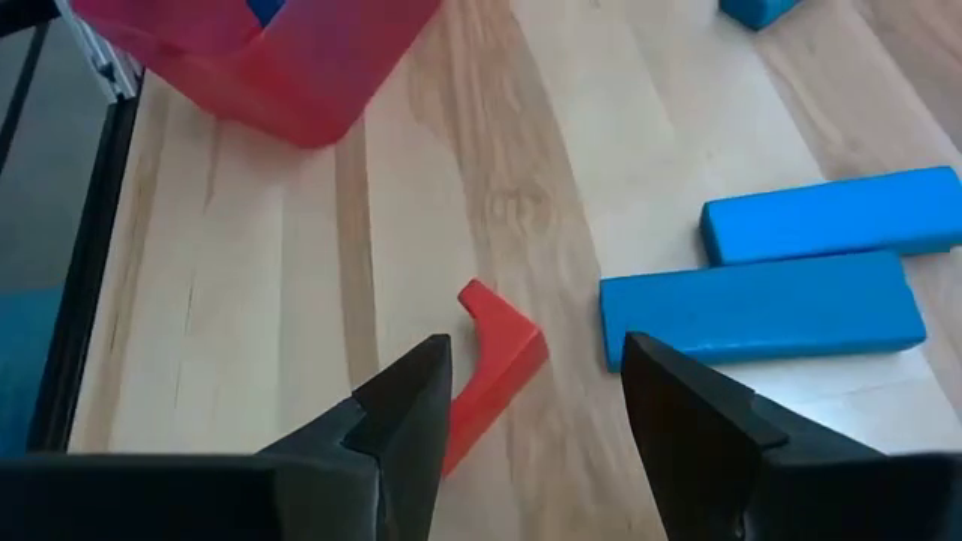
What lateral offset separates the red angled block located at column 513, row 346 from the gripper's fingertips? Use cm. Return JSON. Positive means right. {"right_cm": -0.3}
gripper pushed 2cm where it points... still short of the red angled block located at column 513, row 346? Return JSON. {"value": true}
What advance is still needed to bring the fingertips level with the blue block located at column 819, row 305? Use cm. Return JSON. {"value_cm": 3.8}
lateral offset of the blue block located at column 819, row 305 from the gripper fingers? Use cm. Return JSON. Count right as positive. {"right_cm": 8.9}
